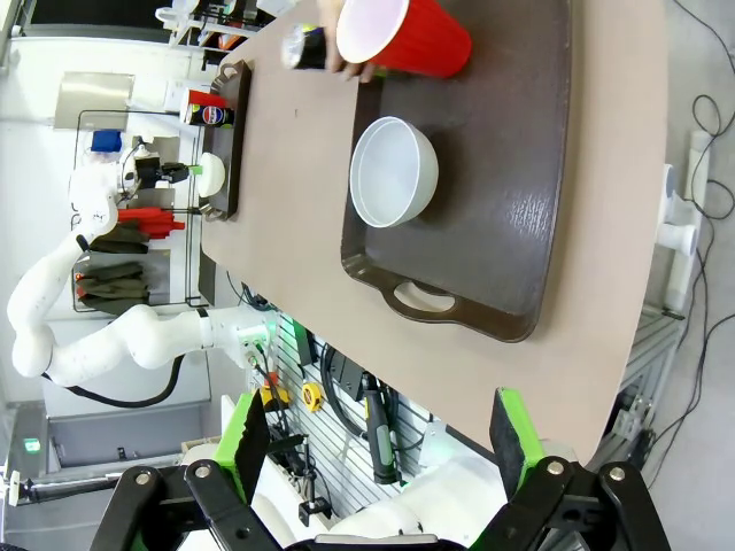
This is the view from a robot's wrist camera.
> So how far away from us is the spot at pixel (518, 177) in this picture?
I'd estimate 0.344 metres.
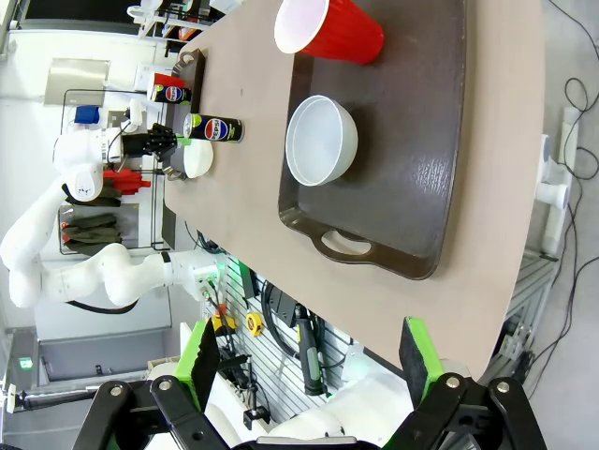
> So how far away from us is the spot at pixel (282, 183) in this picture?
I'd estimate 0.519 metres.
